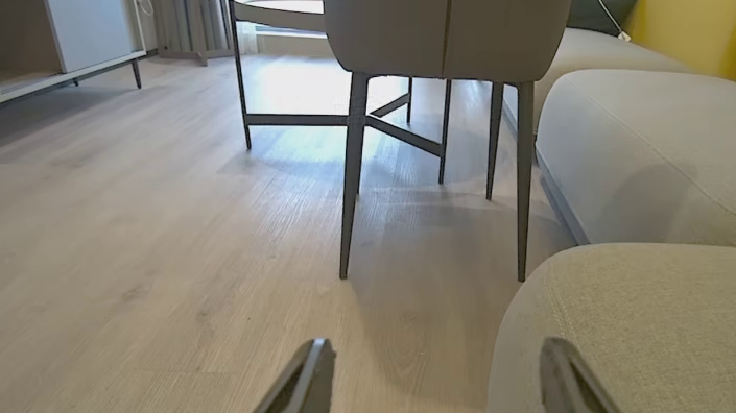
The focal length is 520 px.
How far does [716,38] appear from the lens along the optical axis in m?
1.72

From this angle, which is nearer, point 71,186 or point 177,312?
point 177,312

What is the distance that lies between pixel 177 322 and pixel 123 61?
213.3 cm

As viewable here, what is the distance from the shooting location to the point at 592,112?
1141mm

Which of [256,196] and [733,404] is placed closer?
[733,404]

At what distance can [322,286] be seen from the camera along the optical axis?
1.08 metres

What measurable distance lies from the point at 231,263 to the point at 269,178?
21.09 inches

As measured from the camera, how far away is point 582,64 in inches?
63.60

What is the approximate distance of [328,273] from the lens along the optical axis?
1130 millimetres

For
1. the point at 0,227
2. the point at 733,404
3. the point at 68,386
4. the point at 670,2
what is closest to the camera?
the point at 733,404

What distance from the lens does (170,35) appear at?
3804 mm

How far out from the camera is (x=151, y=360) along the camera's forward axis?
885mm

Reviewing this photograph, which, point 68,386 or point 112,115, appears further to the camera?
point 112,115

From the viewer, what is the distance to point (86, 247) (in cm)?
127.6

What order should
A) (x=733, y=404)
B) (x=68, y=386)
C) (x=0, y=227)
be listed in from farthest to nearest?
(x=0, y=227) > (x=68, y=386) > (x=733, y=404)

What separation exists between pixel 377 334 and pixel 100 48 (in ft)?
7.29

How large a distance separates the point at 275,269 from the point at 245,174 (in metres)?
0.63

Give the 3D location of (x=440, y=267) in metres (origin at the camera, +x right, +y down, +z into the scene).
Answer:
(0.162, 0.138, 1.132)

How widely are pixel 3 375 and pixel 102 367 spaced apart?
0.15 m

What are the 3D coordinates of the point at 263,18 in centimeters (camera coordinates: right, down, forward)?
(-29.8, -54.6, 163.2)

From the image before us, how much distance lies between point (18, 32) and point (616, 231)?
2.36 meters

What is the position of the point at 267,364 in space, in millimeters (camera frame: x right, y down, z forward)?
(-166, 265, 857)

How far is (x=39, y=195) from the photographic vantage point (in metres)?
1.58
